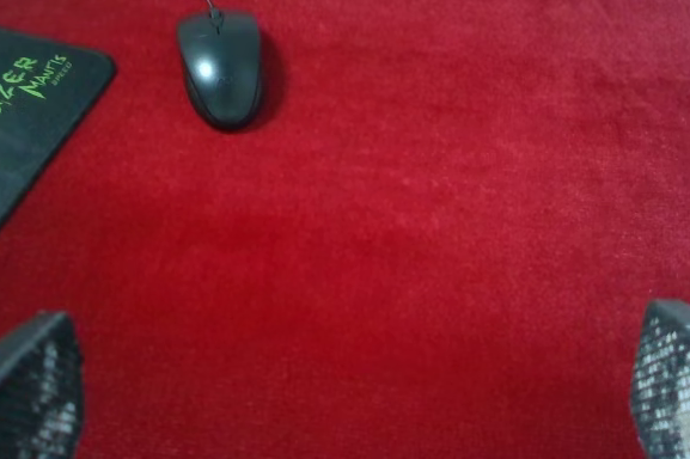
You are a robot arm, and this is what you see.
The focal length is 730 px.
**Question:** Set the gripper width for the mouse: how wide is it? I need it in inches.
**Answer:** I'd put it at 2.0 inches.

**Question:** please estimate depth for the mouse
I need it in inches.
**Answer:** About 18.7 inches from the camera.

